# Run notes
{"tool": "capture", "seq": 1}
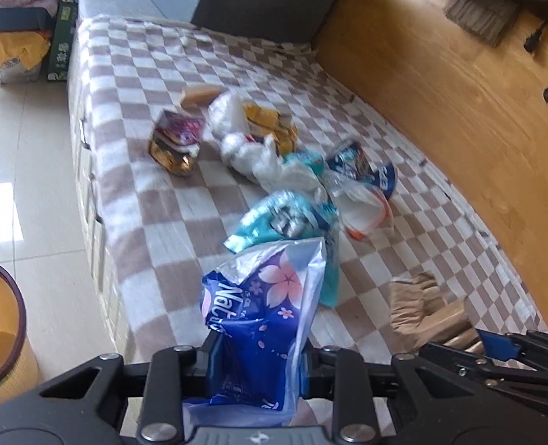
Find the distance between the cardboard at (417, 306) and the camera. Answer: 9.4 in
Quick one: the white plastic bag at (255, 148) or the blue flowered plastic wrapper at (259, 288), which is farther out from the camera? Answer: The white plastic bag
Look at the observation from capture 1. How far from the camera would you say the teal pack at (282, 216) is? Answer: 11.7 in
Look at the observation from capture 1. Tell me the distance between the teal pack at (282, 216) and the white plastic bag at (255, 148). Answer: 3.6 in
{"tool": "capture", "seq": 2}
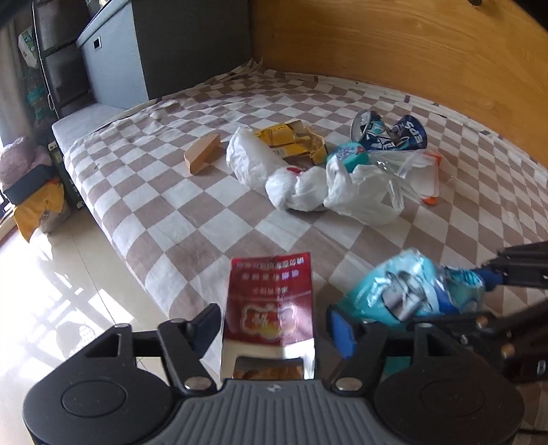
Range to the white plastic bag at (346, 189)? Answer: 7.4 in
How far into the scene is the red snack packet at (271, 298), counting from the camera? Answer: 5.6 in
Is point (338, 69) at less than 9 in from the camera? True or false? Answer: False
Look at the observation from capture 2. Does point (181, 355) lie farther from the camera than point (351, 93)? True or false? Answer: False
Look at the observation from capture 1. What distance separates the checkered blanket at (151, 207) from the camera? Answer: 11.1 in
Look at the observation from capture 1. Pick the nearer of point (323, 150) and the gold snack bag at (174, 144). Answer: The gold snack bag at (174, 144)
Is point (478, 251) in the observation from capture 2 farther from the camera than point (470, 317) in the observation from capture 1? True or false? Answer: False
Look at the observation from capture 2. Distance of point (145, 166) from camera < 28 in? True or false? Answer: True
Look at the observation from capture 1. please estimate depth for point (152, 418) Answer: 2.4 in
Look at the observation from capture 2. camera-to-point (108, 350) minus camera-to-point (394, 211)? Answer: -5.9 in
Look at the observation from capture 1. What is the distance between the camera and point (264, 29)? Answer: 29.8 in
